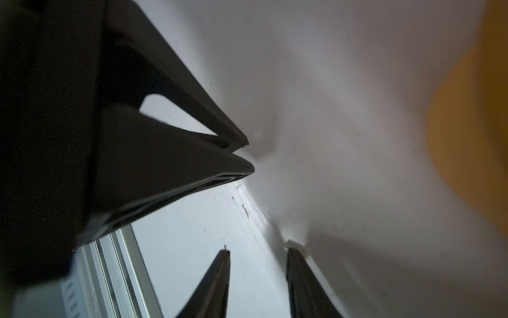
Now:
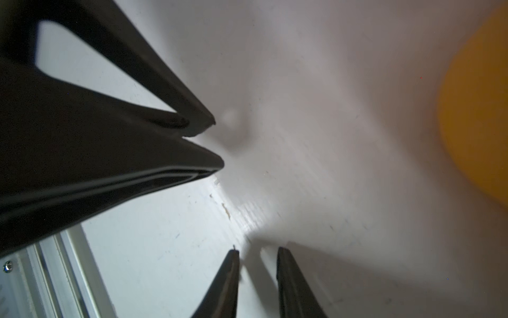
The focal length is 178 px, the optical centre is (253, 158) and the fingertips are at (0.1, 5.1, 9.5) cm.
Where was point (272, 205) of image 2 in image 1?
[283, 207]
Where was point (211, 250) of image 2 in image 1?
[232, 243]
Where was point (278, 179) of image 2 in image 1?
[289, 186]
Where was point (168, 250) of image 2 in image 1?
[197, 241]
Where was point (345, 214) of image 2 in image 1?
[347, 216]
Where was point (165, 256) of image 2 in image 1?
[195, 246]
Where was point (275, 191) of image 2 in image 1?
[286, 195]
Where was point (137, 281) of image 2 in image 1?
[172, 265]
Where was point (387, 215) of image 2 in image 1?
[383, 220]
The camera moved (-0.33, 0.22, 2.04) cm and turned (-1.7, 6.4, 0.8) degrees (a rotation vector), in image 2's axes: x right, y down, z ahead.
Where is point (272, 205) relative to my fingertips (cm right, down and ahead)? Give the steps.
Same point in image 1: (283, 207)
Lens distortion: small
Corrected for the turn = (283, 207) rotated by (1.7, -6.4, -0.8) degrees = (263, 201)
Shift in x = 263 - 272 = -9 px, too small to triangulate
Depth: about 9.8 cm
Right of the camera: about 1.0 cm
Down from the camera: about 2.4 cm
From the fingertips = (right, down, depth) - fingertips = (1.0, 2.4, 9.8) - (0.1, 5.1, 9.5) = (0.9, -2.7, 0.3) cm
Is that point where the fingertips would close? no
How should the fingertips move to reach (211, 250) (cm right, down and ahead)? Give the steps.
Same point in image 1: (232, 243)
Lens distortion: small
Corrected for the turn = (232, 243) rotated by (1.7, -6.4, -0.8) degrees = (213, 239)
Shift in y = 239 - 250 = -11 px
Pixels from centre = 239 - 158 = 81 px
Depth = (focal length * move down - pixels from centre * move ahead) / shift = (178 * 0.22 - 81 * 2.04) / (-11) = (39.16 - 165.24) / (-11) = -126.08 / (-11) = 11.5 cm
Right of the camera: about -2.7 cm
Down from the camera: about 5.5 cm
From the fingertips = (right, down, depth) - fingertips = (-2.7, 5.5, 11.5) - (0.1, 5.1, 9.5) = (-2.8, 0.4, 2.0) cm
Is that point where the fingertips would close? no
